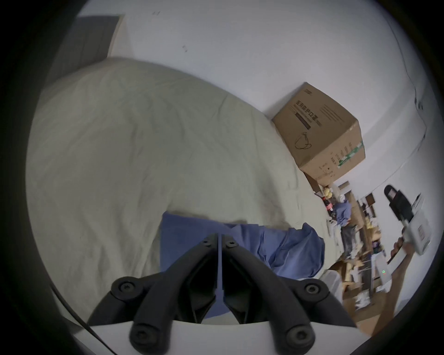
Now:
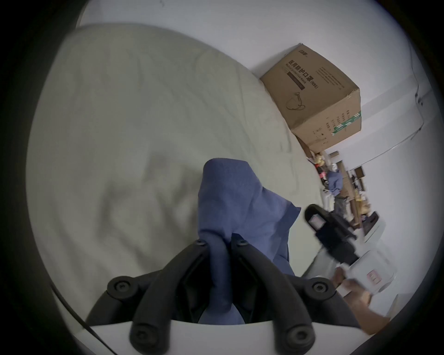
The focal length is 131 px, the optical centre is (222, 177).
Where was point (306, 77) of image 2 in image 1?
[312, 116]
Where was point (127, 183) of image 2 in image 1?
[181, 208]
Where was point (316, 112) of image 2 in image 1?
[321, 150]
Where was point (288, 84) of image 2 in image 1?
[296, 124]
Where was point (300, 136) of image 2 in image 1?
[308, 172]
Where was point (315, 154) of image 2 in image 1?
[323, 187]
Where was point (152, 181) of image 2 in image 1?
[196, 208]
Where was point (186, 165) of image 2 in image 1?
[218, 200]
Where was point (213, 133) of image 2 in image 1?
[235, 177]
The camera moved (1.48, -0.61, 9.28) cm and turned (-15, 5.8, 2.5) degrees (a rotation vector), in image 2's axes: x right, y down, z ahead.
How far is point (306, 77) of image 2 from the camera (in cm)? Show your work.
In image 1: (312, 116)
Lens distortion: too large to triangulate
Depth by eye: about 53.5 cm
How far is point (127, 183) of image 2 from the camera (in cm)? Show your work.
In image 1: (181, 208)
Lens distortion: too large to triangulate
Depth by eye: about 12.6 cm
